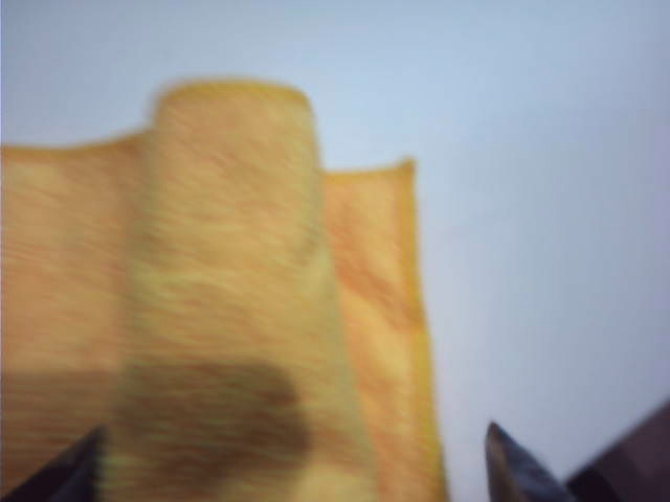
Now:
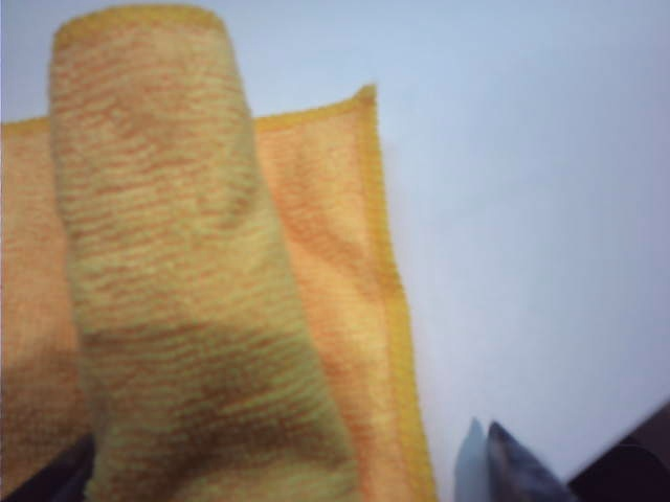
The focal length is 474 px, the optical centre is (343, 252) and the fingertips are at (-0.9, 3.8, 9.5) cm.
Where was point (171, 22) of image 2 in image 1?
[276, 96]
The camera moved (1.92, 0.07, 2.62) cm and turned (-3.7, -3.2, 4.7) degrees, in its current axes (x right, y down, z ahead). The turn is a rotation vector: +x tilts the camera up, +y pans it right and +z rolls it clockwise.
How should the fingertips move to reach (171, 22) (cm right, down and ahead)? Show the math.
In image 1: (276, 96)
Lens distortion: small
Corrected for the turn = (276, 96) rotated by (3.7, 3.2, -4.7) degrees = (288, 68)
Shift in x = 288 - 171 = 117 px
Pixels from centre = 288 - 343 = -55 px
Depth = (focal length * move right - pixels from centre * move ahead) / shift = (474 * 1.92 - (-55) * 2.62) / 117 = (910.08 - (-144.1)) / 117 = 1054.18 / 117 = 9.0 cm
Right of the camera = (x - centre x) * depth / focal length = (171 - 343) * 9.0 / 474 = -3.3 cm
Down from the camera = (y - centre y) * depth / focal length = (22 - 252) * 9.0 / 474 = -4.4 cm
From the fingertips = (right, down, depth) - fingertips = (-3.3, -4.4, 9.0) - (-0.9, 3.8, 9.5) = (-2.4, -8.2, -0.5) cm
Between the fingers? no
